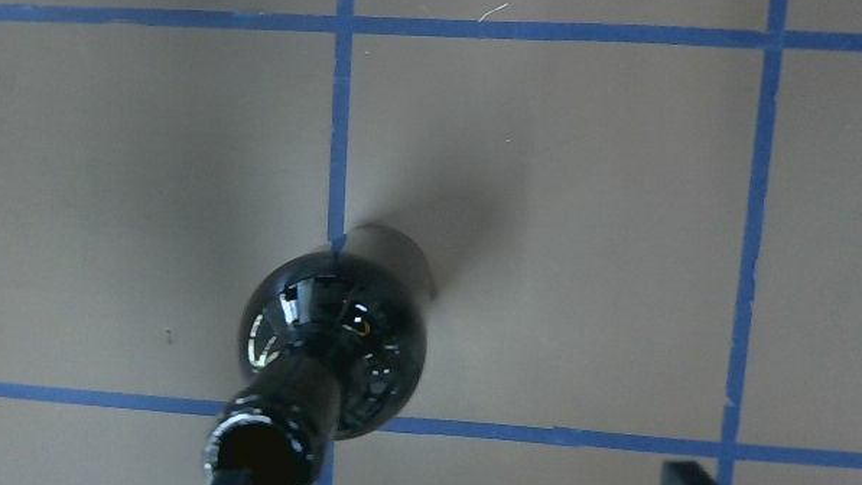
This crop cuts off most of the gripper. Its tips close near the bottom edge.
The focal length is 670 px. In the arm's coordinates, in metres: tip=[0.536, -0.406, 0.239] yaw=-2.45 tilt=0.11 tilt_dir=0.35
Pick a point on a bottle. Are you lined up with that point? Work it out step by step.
Bottle: at (331, 328)
Going straight down, the gripper lands at: (465, 308)
Gap right in the picture ≈ -0.045 m
Gap up in the picture ≈ 0.022 m, ignoring height (the point only appears below the landing spot because of the viewpoint)
Picture right, in the arm's axes = (cos(yaw), sin(yaw)) = (cos(-2.45), sin(-2.45)) = (-0.770, -0.638)
Picture up, in the arm's axes = (-sin(yaw), cos(yaw)) = (0.638, -0.770)
Move = gap right × picture right + gap up × picture up = -0.045 × (-0.770, -0.638) + 0.022 × (0.638, -0.770) = (0.049, 0.012) m
Target = tip + move = (0.536, -0.406) + (0.049, 0.012) = (0.585, -0.394) m
Distance to move = √(0.049² + 0.012²) = 0.050 m
Lined up (within 0.02 m)? 0.050 ≥ 0.02, so no
